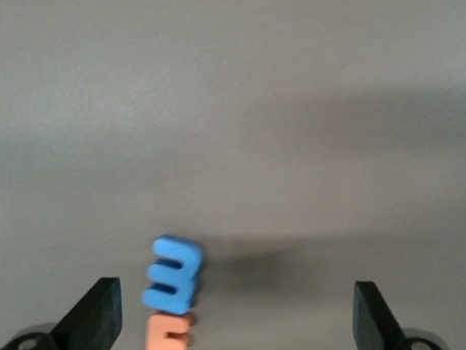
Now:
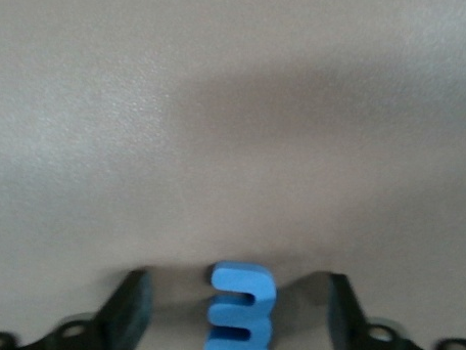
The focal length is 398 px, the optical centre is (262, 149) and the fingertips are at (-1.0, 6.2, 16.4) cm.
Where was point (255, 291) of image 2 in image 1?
[184, 260]
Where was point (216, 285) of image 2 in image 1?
[155, 250]
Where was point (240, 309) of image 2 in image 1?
[171, 271]
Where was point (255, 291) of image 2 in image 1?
[184, 260]
